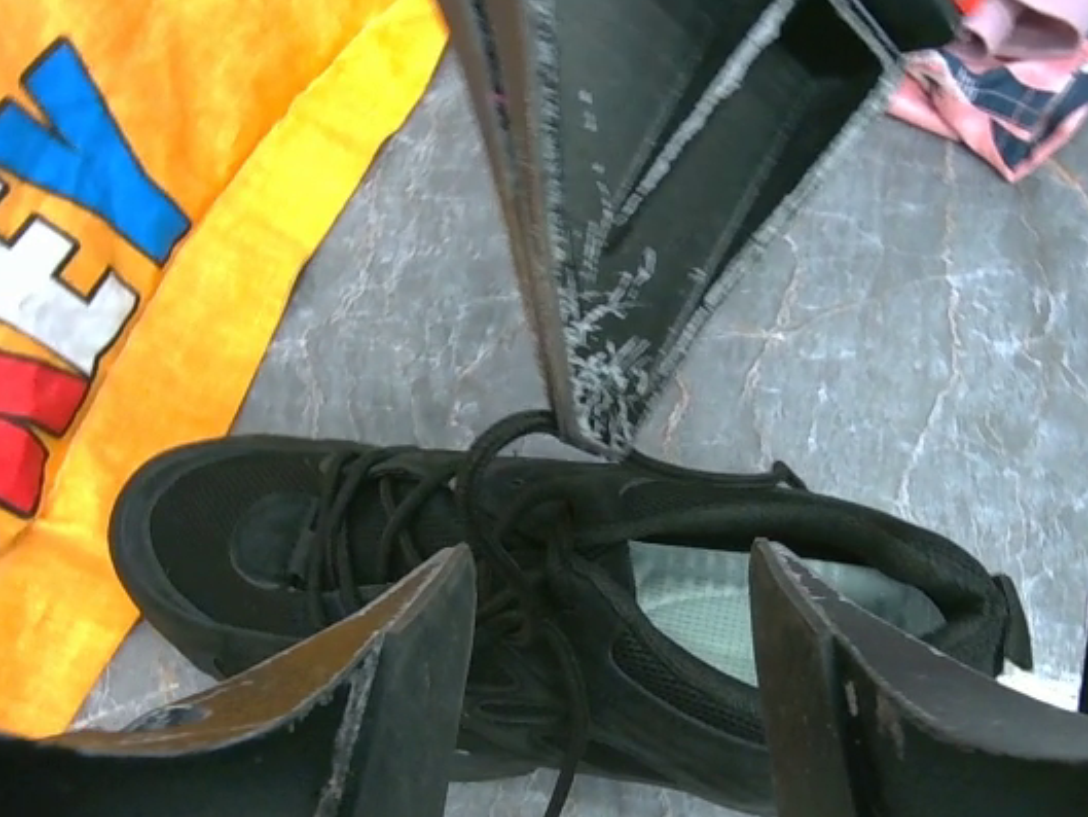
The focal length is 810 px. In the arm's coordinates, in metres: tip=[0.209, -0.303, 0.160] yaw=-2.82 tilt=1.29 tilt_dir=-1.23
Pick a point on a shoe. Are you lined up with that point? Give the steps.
Shoe: at (249, 542)
Where the gripper would land if it went straight down: (627, 619)
Gap right in the picture ≈ -0.110 m
Gap up in the picture ≈ 0.029 m
Picture right, in the arm's axes = (cos(yaw), sin(yaw)) = (cos(-2.82), sin(-2.82)) = (-0.949, -0.316)
Picture up, in the arm's axes = (-sin(yaw), cos(yaw)) = (0.316, -0.949)
Move = gap right * picture right + gap up * picture up = -0.110 * (-0.949, -0.316) + 0.029 * (0.316, -0.949) = (0.114, 0.007) m
Goal = tip + move = (0.209, -0.303) + (0.114, 0.007) = (0.323, -0.296) m
Distance to move = sqrt(0.114^2 + 0.007^2) = 0.114 m
Lined up (within 0.02 m)? 0.114 >= 0.02, so no
